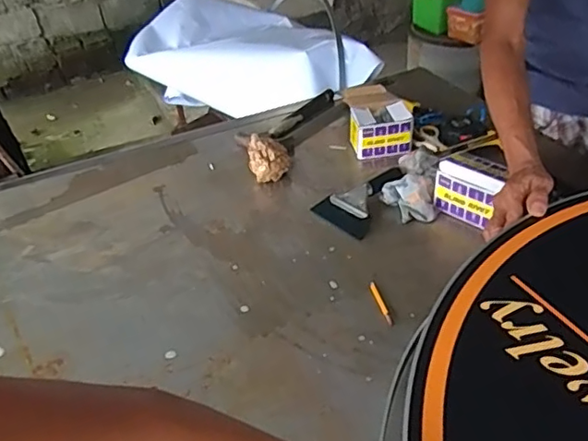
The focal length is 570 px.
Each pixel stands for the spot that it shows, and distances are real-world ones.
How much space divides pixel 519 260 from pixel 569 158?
0.630 meters

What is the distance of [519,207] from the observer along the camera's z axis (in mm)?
759

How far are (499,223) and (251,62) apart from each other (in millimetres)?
1135

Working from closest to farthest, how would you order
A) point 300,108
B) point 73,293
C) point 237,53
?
point 73,293
point 300,108
point 237,53

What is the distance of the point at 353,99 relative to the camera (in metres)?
1.253

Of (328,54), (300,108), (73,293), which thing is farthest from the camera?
(328,54)

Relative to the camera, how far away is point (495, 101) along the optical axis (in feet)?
2.954

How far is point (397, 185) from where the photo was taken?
40.46 inches

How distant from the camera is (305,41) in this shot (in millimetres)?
1630

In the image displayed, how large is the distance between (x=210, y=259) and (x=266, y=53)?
0.909 meters

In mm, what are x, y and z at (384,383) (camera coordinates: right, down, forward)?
(118, 212, 741)

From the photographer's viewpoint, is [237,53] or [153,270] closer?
[153,270]

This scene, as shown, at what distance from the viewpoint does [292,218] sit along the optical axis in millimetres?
1043

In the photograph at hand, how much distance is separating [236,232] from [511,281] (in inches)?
20.12

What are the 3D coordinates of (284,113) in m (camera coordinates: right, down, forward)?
(-0.022, -0.250, 1.341)

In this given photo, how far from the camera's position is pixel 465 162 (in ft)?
3.195

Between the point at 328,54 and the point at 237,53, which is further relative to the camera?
the point at 237,53

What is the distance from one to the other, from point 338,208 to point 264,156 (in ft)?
0.611

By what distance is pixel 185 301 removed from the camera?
88.8 centimetres

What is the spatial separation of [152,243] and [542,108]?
828 millimetres

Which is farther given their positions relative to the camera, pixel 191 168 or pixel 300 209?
pixel 191 168

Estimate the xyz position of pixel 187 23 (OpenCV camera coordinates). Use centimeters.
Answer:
(-35.2, -65.4, 189.9)

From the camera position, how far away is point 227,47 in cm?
177.3
